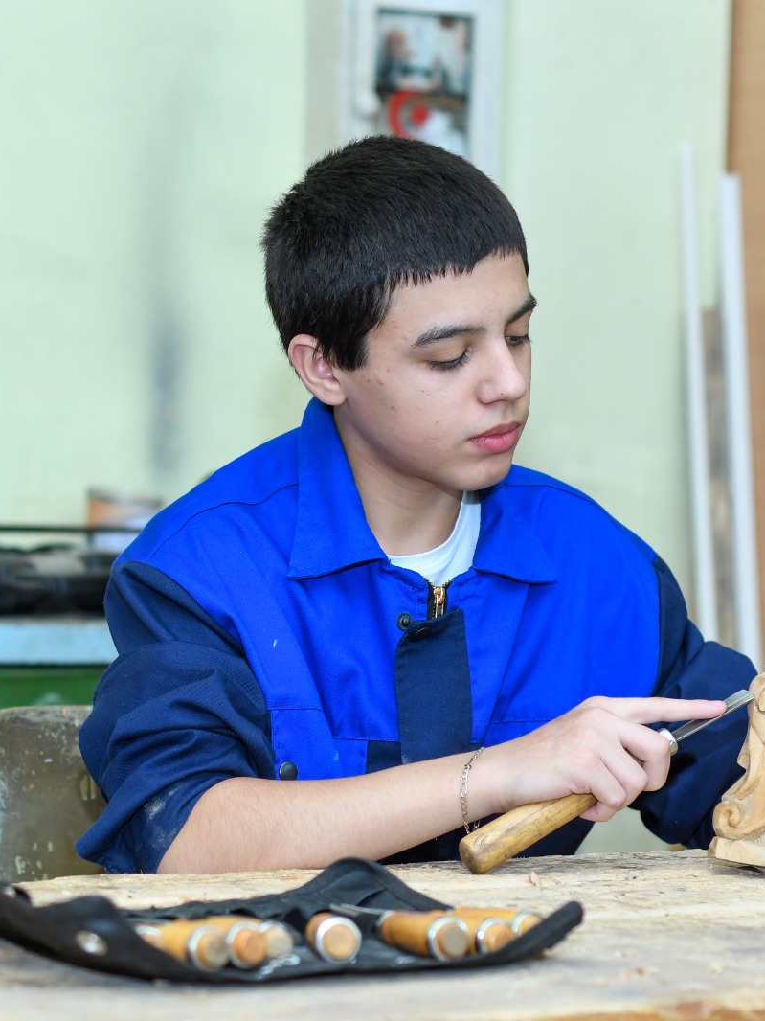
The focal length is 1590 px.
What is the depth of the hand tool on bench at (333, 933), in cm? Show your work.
Edge pixels: (304, 935), (362, 935)
Actual size ≈ 3.4 cm
Size in the image = 362 - 304 = 58 px
Depth = focal length * actual size / size in the image = 1590 * 3.4 / 58 = 93.2 cm
